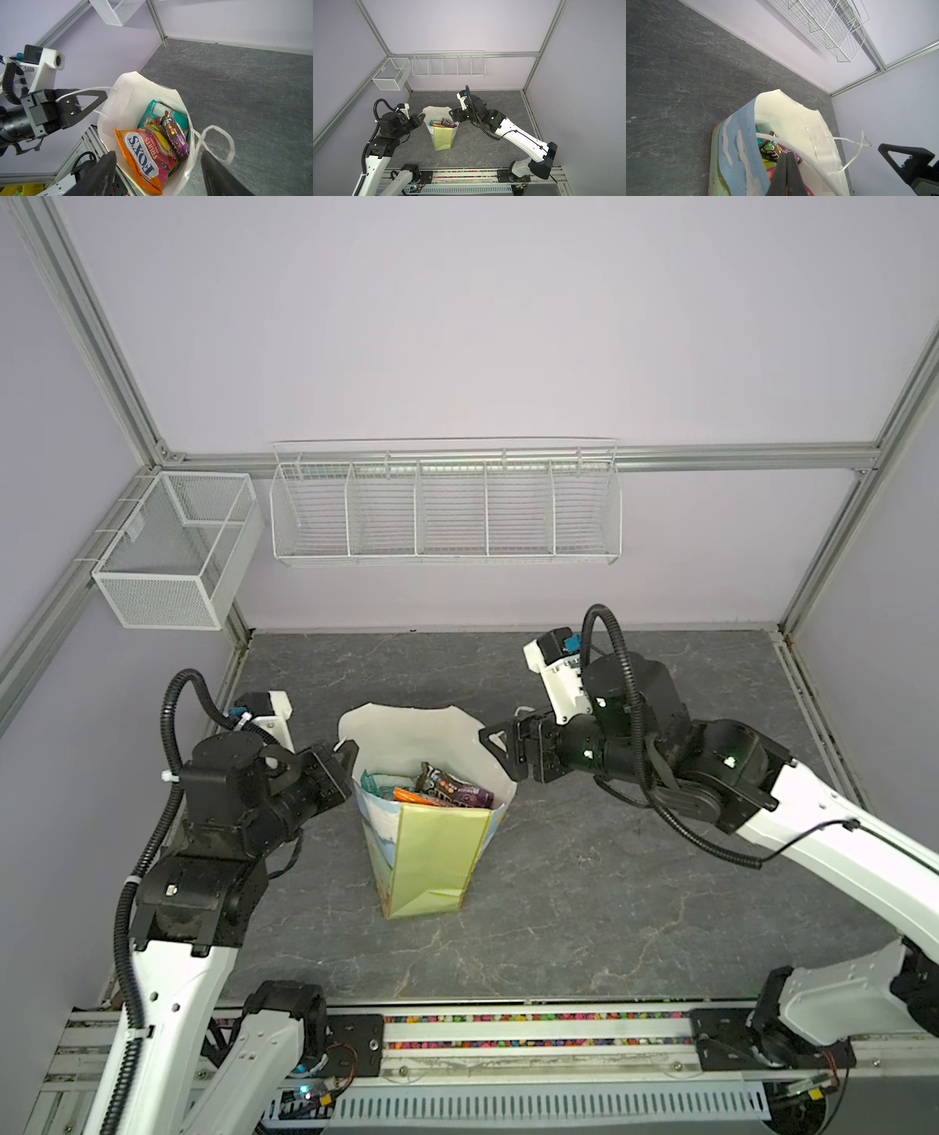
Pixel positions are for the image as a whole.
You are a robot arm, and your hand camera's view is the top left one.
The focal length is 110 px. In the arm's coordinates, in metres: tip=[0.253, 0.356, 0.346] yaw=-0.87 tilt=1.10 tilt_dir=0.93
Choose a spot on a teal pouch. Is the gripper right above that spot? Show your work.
Teal pouch: at (157, 110)
Spot straight below the gripper: (200, 170)
Offset right in the picture ≈ -0.082 m
Offset up in the picture ≈ 0.141 m
Picture right, in the arm's axes = (cos(yaw), sin(yaw)) = (cos(-0.87), sin(-0.87)) = (0.645, -0.764)
Picture up, in the arm's axes = (-sin(yaw), cos(yaw)) = (0.764, 0.645)
Move = offset right * picture right + offset up * picture up = -0.082 * (0.645, -0.764) + 0.141 * (0.764, 0.645) = (0.055, 0.154) m
New position = tip + move = (0.253, 0.356) + (0.055, 0.154) = (0.308, 0.510) m
Distance to move = sqrt(0.055^2 + 0.154^2) = 0.164 m
Lined up (within 0.02 m)? 0.164 >= 0.02, so no
